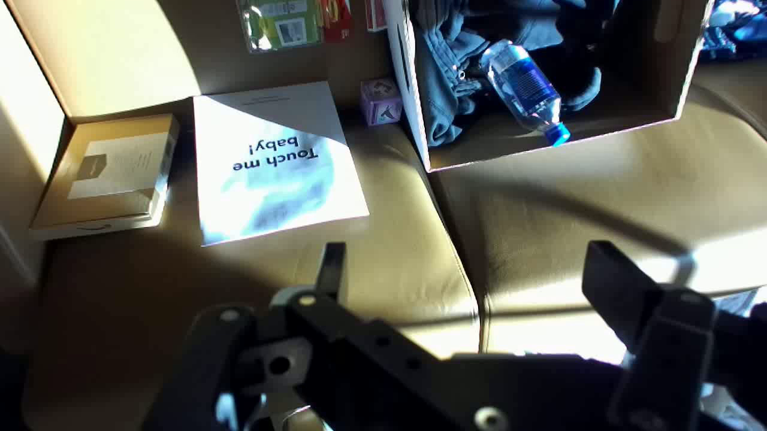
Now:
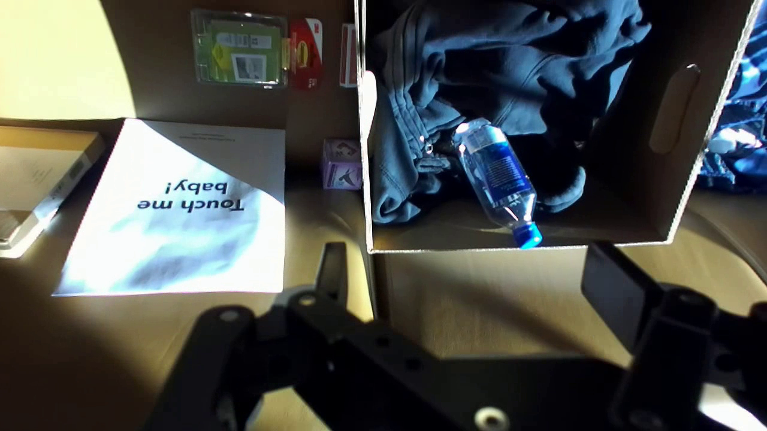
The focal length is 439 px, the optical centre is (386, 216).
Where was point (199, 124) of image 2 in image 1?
[255, 90]
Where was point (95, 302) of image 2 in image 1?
[233, 246]
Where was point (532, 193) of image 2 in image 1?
[557, 98]
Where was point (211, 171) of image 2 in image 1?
[279, 129]
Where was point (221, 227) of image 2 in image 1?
[305, 173]
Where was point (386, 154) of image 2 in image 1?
[431, 88]
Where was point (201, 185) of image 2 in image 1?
[276, 142]
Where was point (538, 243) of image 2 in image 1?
[567, 139]
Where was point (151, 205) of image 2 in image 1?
[243, 165]
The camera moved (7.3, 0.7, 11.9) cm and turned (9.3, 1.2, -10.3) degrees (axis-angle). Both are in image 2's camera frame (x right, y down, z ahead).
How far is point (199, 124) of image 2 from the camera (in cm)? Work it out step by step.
In image 1: (255, 90)
Lens distortion: small
With the camera's turn undone = (255, 90) rotated by (-9.3, -1.2, 10.3) degrees = (268, 142)
Disparity in x = 268 − 199 = 69 px
Pixels from centre = 268 − 386 = -118 px
Depth = (focal length × move right − pixels from centre × move ahead) ÷ disparity = (439 × 7.3 − (-118) × 11.9) ÷ 69 = (3204.7 − (-1404.2)) ÷ 69 = 4608.9 ÷ 69 = 66.8 cm
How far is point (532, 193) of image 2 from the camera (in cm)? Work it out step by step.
In image 1: (557, 98)
Lens distortion: small
With the camera's turn undone = (557, 98) rotated by (-9.3, -1.2, 10.3) degrees = (554, 202)
Disparity in x = 554 − 532 = 22 px
Pixels from centre = 554 − 386 = 168 px
Depth = (focal length × move right − pixels from centre × move ahead) ÷ disparity = (439 × 7.3 − 168 × 11.9) ÷ 22 = (3204.7 − 1999.2) ÷ 22 = 1205.5 ÷ 22 = 54.8 cm
